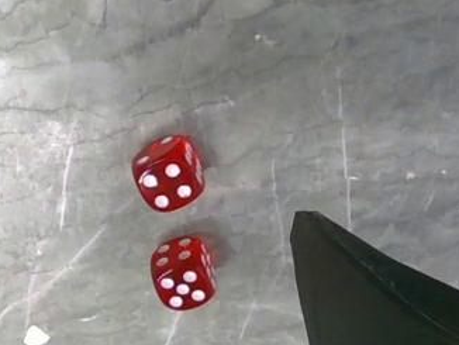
- Could a parallel gripper set to 5 centimetres close around the small red die located at (168, 166)?
- yes
- How far does the small red die located at (168, 166) lie from the point of view of this shot, in cm?
- 18.0 centimetres
